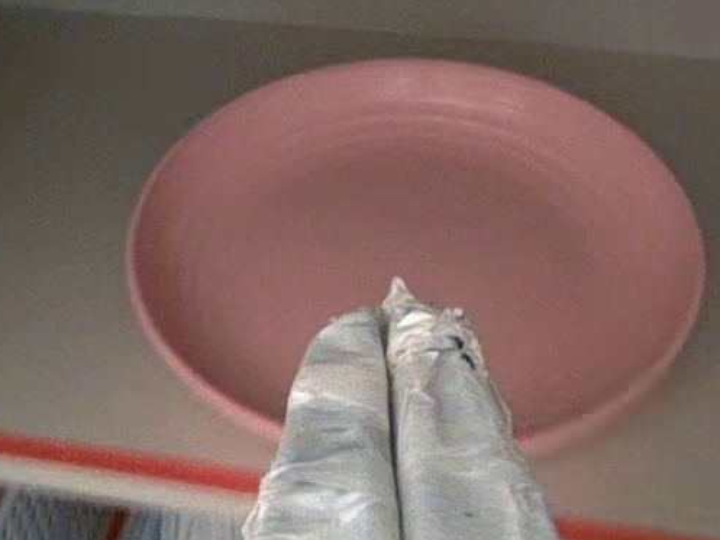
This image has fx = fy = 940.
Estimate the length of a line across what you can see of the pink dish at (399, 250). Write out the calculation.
Real size: about 20.3 cm
Endpoints: (130, 233), (703, 271)
Apparent size = sqrt((703 - 130)^2 + (271 - 233)^2) = 574 px
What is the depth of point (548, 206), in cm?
37.2
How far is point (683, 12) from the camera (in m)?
0.418
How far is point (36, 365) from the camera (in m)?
0.349
